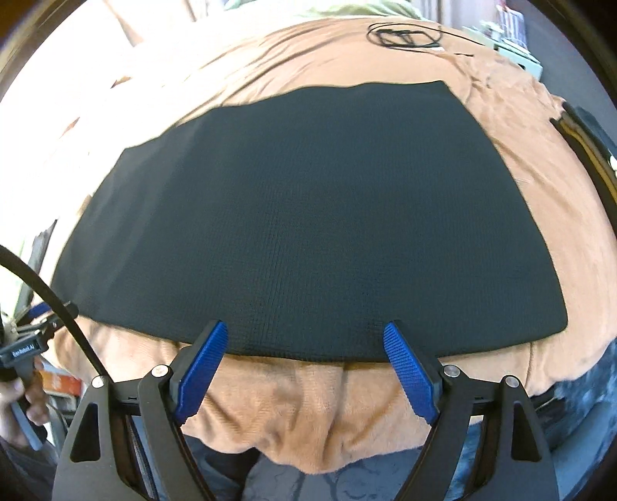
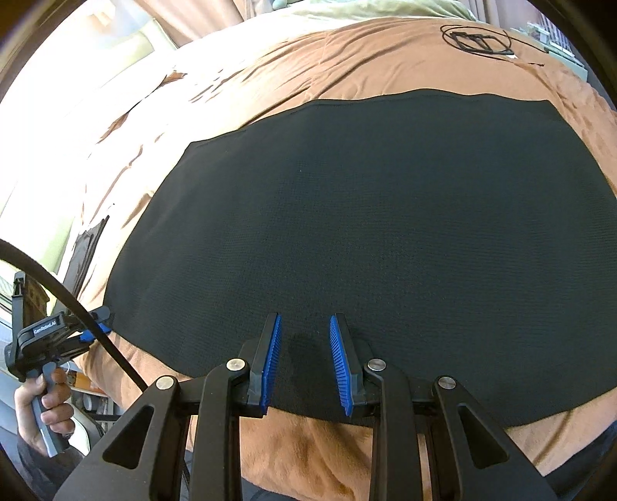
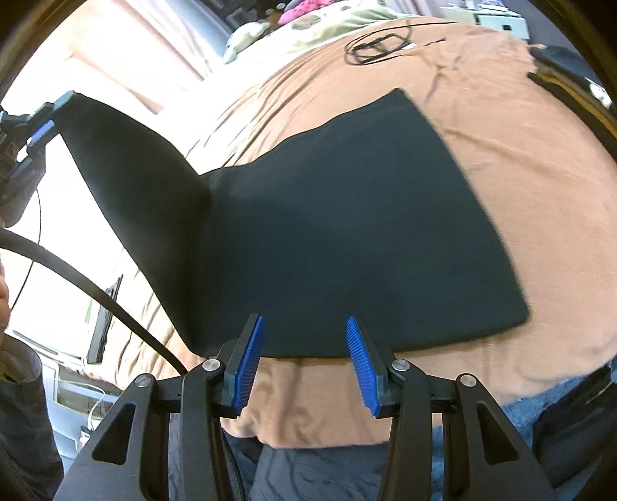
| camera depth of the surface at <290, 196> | 27cm |
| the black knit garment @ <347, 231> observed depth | 22cm |
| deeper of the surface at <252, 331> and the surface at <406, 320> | the surface at <406, 320> |
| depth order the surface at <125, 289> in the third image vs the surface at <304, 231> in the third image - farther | the surface at <125, 289> in the third image |
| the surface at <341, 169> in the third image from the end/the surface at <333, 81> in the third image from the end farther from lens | the surface at <333, 81> in the third image from the end |
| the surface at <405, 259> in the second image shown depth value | 14cm |
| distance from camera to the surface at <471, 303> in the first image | 12cm |
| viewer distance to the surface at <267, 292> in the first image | 15cm |
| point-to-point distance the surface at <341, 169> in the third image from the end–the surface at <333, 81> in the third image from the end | 21cm |
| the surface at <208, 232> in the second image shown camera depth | 21cm |
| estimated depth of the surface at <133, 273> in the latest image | 51cm |
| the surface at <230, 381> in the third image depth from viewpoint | 7cm |
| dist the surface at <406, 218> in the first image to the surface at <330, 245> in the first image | 5cm |
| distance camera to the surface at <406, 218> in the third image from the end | 15cm |
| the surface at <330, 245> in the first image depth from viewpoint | 15cm |
